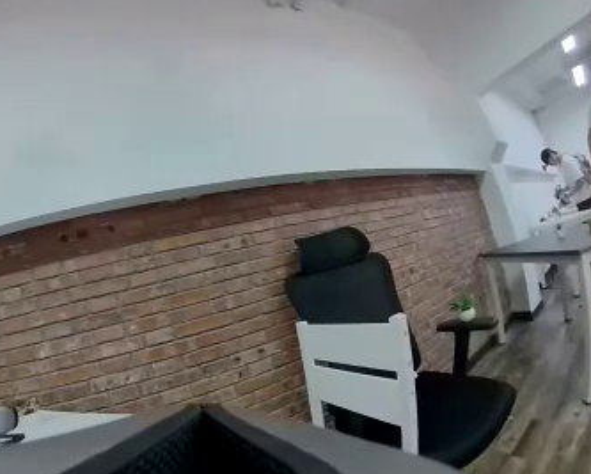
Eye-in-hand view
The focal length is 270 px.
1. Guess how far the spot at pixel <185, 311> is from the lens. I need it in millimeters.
That's 918 millimeters.
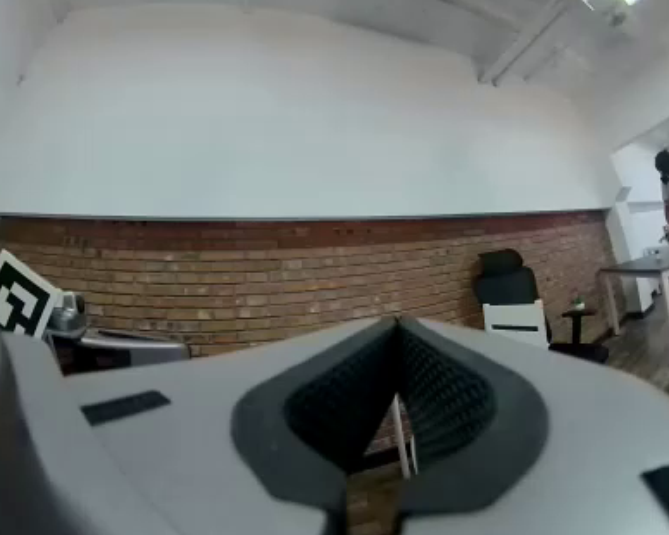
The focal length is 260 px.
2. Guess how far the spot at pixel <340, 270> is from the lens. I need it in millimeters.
That's 1485 millimeters.
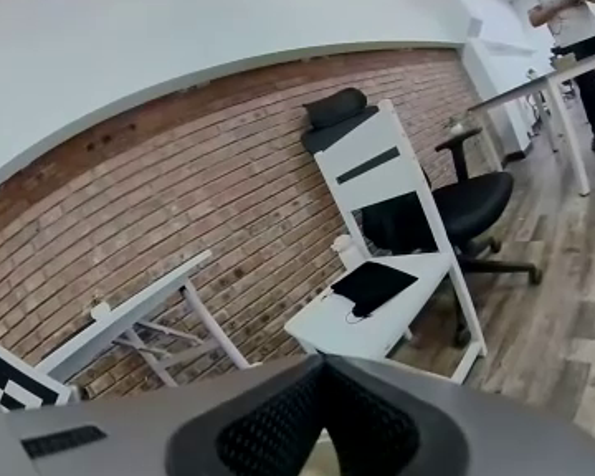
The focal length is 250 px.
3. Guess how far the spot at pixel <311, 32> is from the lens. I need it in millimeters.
That's 1103 millimeters.
